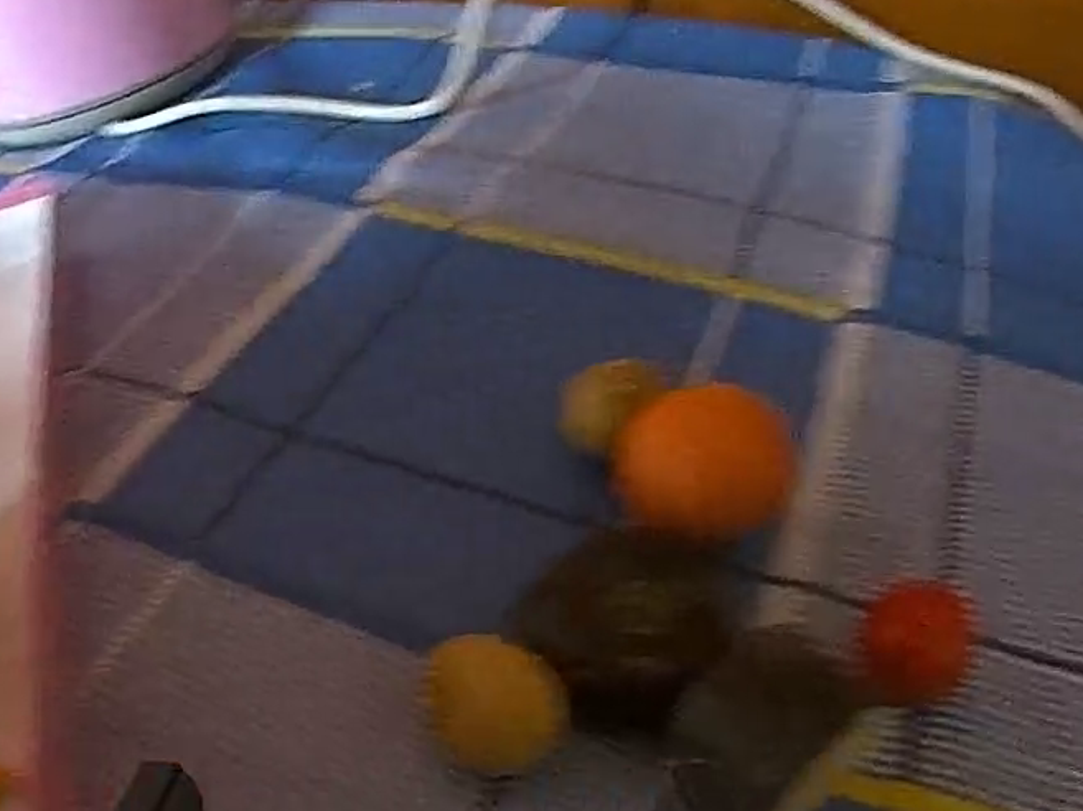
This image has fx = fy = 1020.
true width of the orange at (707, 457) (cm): 4.1
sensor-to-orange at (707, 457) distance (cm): 21.3
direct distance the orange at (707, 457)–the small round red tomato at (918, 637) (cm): 6.0
